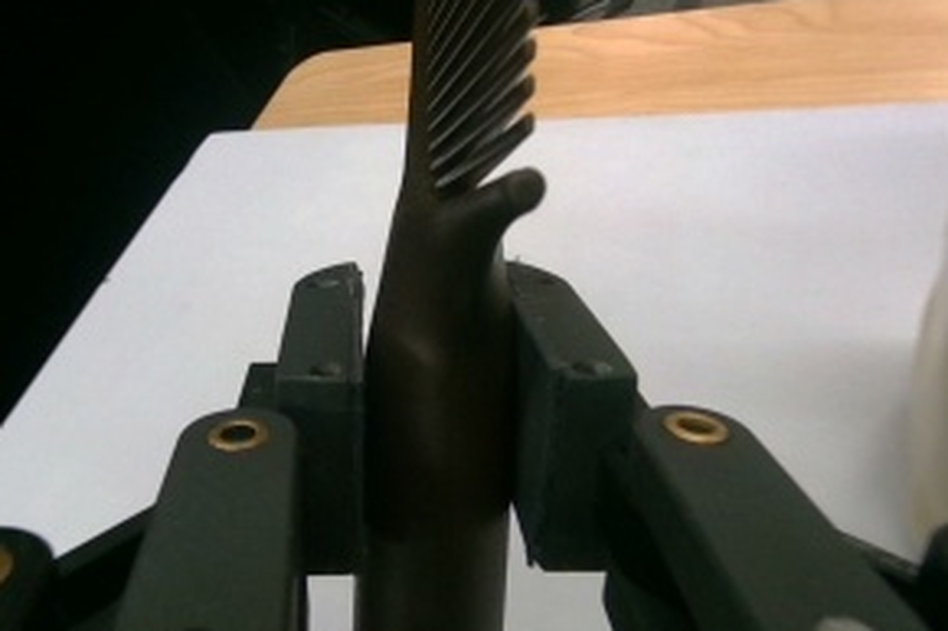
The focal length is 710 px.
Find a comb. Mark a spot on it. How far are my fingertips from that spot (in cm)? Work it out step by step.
Where the fingertips would meet: pixel (430, 394), depth ≈ 11.2 cm
Comb: pixel (439, 341), depth ≈ 9.0 cm
Forward = object depth - fingertip depth = 9.0 - 11.2 = -2.2 cm
Right of the fingertips ≈ -0.1 cm
Down from the fingertips ≈ -0.8 cm
Straight-line distance = √(forward² + right² + down²) = √((-2.2)² + (-0.1)² + (-0.8)²) = 2.3 cm
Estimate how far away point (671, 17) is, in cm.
36.9
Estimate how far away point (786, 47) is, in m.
0.324
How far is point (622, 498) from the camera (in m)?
0.078
